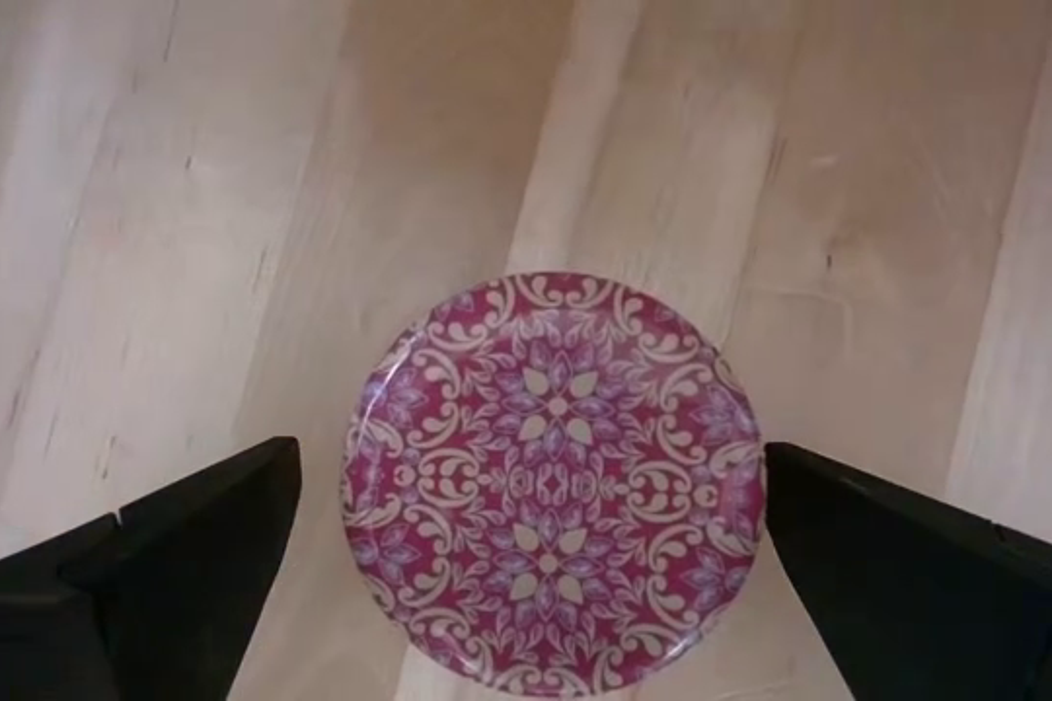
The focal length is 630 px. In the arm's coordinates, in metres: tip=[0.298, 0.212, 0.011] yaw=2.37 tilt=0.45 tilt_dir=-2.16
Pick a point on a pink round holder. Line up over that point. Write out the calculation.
Pink round holder: pixel (550, 483)
Going straight down, the gripper lands at: (525, 467)
Error right in the image ≈ 0.004 m
Error up in the image ≈ -0.001 m
Image right, in the arm's axes = (cos(yaw), sin(yaw)) = (cos(2.37), sin(2.37)) = (-0.717, 0.697)
Image up, in the arm's axes = (-sin(yaw), cos(yaw)) = (-0.697, -0.717)
Move = error right · image right + error up · image up = 0.004 · (-0.717, 0.697) + (-0.001) · (-0.697, -0.717) = (-0.002, 0.004) m
New position = tip + move = (0.298, 0.212) + (-0.002, 0.004) = (0.296, 0.216) m
Distance to move = √((-0.002)² + 0.004²) = 0.004 m
Lined up before the move (within 0.02 m)? 0.004 < 0.02, so yes
